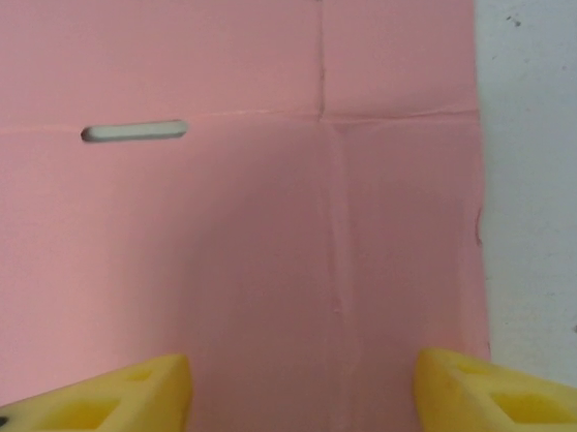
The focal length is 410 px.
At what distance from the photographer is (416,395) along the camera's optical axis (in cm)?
9.4

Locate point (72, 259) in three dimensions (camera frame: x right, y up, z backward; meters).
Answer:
(-0.056, -0.011, -0.106)

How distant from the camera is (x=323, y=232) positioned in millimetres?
98

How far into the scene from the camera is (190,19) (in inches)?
4.10

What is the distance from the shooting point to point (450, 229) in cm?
9.4

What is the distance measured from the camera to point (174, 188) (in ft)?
0.339

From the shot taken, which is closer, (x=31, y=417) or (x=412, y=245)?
(x=31, y=417)

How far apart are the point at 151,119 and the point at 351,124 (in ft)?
0.168

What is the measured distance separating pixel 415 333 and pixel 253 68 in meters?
0.075

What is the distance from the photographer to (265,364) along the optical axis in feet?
0.323

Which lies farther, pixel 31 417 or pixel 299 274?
pixel 299 274

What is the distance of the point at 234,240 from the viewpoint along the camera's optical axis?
0.330 feet

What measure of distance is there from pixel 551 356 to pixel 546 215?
0.032m

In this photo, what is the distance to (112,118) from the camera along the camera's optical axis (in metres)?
0.106

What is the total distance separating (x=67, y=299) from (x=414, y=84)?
0.339 feet

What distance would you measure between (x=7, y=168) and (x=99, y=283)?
0.134 feet

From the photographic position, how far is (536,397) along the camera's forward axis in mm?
70

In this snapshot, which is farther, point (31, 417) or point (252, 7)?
point (252, 7)

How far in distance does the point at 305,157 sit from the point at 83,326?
0.072 meters

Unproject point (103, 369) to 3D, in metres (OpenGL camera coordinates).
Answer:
(-0.047, -0.039, -0.104)

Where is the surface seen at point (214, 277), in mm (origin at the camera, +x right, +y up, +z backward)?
(-18, -15, -101)
